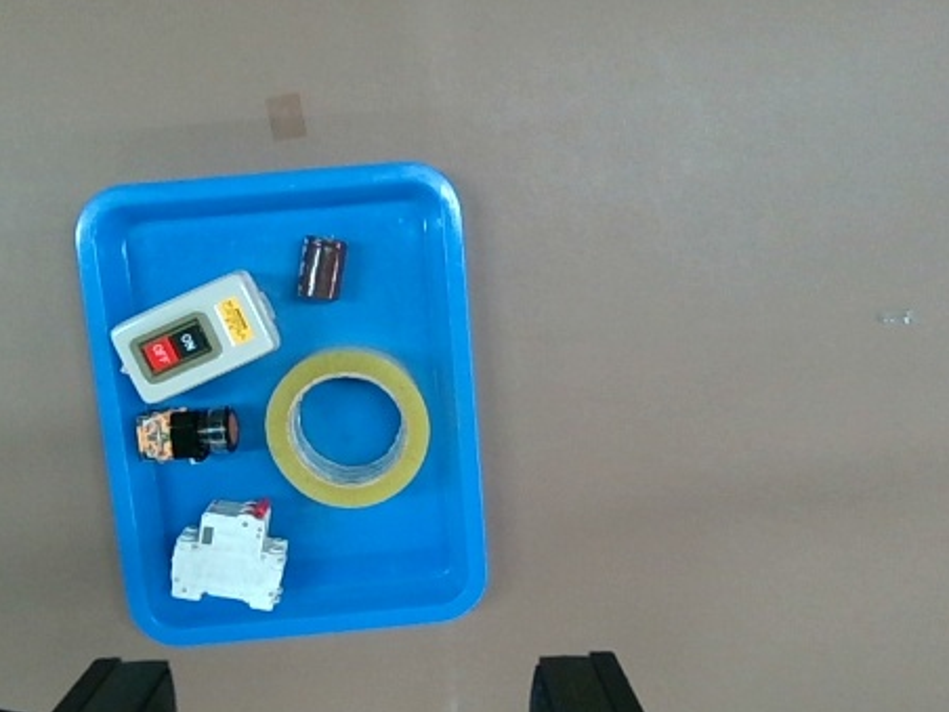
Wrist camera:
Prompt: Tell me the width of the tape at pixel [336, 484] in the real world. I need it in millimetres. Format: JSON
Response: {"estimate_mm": 110}

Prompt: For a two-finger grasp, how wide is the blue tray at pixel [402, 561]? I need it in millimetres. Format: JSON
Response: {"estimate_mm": 261}

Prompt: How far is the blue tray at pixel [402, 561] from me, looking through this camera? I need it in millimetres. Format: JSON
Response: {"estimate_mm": 627}

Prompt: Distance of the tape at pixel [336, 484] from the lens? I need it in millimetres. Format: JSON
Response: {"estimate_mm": 565}

